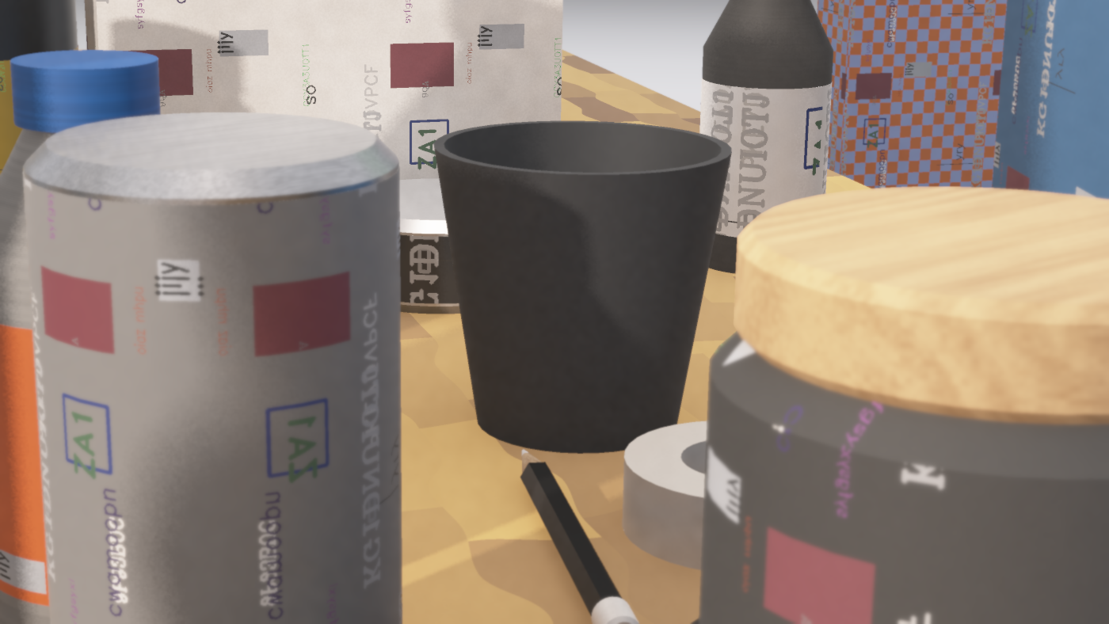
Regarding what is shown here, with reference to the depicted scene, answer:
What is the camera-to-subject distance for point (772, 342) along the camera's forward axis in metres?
0.237

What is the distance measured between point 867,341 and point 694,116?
2.933ft

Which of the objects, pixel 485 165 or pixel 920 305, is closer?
pixel 920 305

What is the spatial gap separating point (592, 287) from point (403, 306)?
0.173 metres

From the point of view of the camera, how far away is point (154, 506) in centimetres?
31.3

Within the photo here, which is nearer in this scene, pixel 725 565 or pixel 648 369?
pixel 725 565

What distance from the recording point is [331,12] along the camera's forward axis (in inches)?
28.26

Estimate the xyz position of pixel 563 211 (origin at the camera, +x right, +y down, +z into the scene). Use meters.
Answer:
(0.002, -0.027, 0.501)

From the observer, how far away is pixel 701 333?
2.147ft

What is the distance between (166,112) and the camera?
0.707 meters

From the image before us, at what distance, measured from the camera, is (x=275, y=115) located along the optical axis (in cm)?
35.5

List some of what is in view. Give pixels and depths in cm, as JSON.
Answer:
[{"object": "pencil", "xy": [574, 546], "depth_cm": 44.3}]

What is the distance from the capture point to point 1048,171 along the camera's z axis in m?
0.386

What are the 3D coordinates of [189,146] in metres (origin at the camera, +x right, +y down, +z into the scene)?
(-0.064, -0.029, 0.322)

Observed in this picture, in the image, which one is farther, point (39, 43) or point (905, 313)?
point (39, 43)

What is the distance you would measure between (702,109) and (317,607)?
448 millimetres

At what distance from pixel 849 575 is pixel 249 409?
12.1 cm

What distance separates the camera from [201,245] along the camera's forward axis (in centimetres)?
30.1
